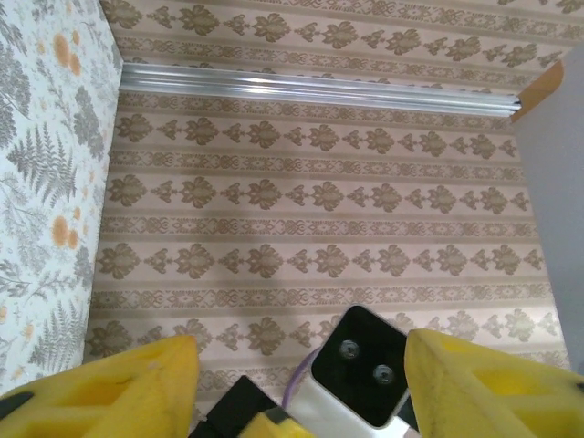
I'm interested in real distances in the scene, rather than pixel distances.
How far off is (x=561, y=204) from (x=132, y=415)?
1.29 metres

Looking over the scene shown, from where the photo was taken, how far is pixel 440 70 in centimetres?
81.4

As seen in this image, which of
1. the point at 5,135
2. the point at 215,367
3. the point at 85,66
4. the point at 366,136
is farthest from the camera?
the point at 366,136

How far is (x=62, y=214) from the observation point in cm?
47.7

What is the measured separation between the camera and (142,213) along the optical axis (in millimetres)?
690

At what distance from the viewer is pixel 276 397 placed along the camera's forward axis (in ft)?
2.07

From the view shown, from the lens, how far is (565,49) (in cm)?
77.9

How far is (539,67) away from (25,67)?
1.00 metres

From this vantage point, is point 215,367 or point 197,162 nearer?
point 215,367

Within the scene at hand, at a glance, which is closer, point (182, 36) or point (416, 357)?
point (416, 357)

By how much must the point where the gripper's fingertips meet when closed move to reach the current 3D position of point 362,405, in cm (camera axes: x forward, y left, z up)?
(6.1, -2.8, -4.7)

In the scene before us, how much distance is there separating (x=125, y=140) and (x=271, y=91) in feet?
1.09

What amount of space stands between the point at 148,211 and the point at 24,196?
1.001 feet

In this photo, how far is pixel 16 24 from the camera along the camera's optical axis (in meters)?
0.37

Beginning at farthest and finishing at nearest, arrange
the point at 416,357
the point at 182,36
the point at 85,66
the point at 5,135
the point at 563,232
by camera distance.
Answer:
the point at 563,232
the point at 182,36
the point at 85,66
the point at 5,135
the point at 416,357

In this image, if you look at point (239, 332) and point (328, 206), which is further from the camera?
point (328, 206)

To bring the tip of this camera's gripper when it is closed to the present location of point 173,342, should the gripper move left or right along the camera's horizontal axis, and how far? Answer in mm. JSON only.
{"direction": "left", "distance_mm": 31}

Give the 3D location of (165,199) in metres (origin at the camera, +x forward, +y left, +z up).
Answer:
(0.707, 0.258, 0.040)

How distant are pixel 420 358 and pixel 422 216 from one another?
0.75 m

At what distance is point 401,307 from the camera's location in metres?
0.72

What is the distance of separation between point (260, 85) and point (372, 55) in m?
0.25

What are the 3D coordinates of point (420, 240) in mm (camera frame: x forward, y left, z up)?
(774, -272, -45)

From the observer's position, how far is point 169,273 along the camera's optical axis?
66.4 centimetres

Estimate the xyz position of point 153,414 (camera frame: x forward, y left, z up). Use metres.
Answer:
(0.068, 0.027, -0.038)

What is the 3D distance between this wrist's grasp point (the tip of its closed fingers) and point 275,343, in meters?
0.60

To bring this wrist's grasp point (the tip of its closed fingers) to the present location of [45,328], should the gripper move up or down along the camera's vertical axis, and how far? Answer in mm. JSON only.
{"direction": "down", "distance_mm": 100}

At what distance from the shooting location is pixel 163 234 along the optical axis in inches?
26.93
